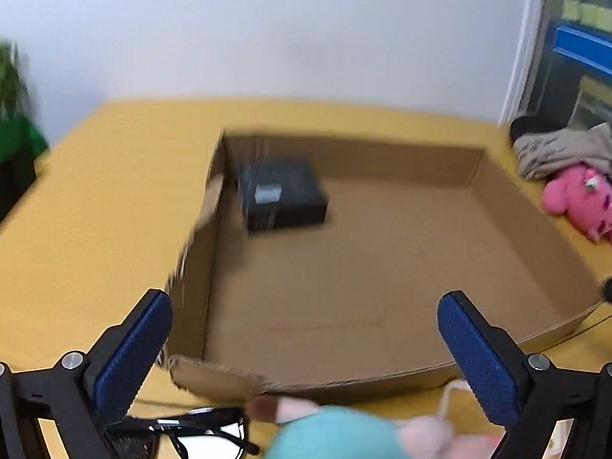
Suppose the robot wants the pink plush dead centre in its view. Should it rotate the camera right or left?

right

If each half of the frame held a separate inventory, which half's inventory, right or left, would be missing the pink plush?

left

